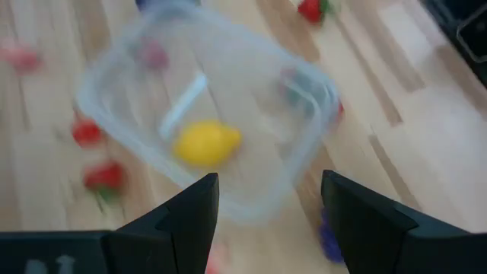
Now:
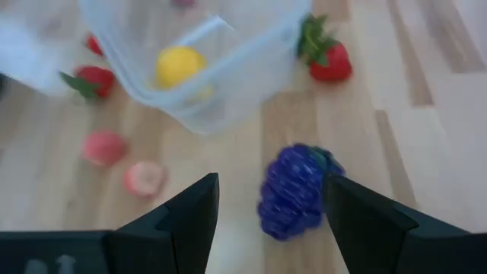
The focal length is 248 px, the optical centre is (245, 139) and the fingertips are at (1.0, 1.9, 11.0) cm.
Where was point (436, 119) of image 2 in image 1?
[409, 134]
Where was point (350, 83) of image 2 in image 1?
[344, 118]
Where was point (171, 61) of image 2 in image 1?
[191, 141]
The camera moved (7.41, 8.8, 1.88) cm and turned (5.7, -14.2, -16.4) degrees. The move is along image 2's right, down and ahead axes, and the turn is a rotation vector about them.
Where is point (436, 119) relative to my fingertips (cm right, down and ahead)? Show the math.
Match in image 1: (409, 134)
Lens distortion: small
With the camera's turn undone = (409, 134) rotated by (-5.7, 14.2, 16.4) degrees = (509, 229)
Parallax in y = 229 - 119 = 110 px
Pixels from centre = 229 - 139 = 90 px
Depth = (focal length * move down - pixels from centre * move ahead) / parallax = (248 * 8.8 - 90 * 1.88) / 110 = (2182.4 - 169.2) / 110 = 2013.2 / 110 = 18.3 cm
Right of the camera ~ 14.3 cm
Down from the camera ~ -1.6 cm
Offset = (right, down, depth) - fingertips = (14.3, -1.6, 18.3) - (1.0, 1.9, 11.0) = (13.3, -3.5, 7.3) cm
If I closed now, would that point be between the fingertips? no
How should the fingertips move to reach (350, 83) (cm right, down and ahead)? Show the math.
Match in image 1: (344, 118)
Lens distortion: small
With the camera's turn undone = (344, 118) rotated by (-5.7, 14.2, 16.4) degrees = (423, 184)
Parallax in y = 184 - 83 = 101 px
Pixels from centre = 184 - 139 = 45 px
Depth = (focal length * move down - pixels from centre * move ahead) / parallax = (248 * 8.8 - 45 * 1.88) / 101 = (2182.4 - 84.6) / 101 = 2097.8 / 101 = 20.8 cm
Right of the camera = (x - centre x) * depth / focal length = (350 - 245) * 20.8 / 248 = 8.8 cm
Down from the camera = (y - centre y) * depth / focal length = (83 - 139) * 20.8 / 248 = -4.7 cm
Offset = (right, down, depth) - fingertips = (8.8, -4.7, 20.8) - (1.0, 1.9, 11.0) = (7.8, -6.6, 9.8) cm
If I closed now, would that point be between the fingertips? no
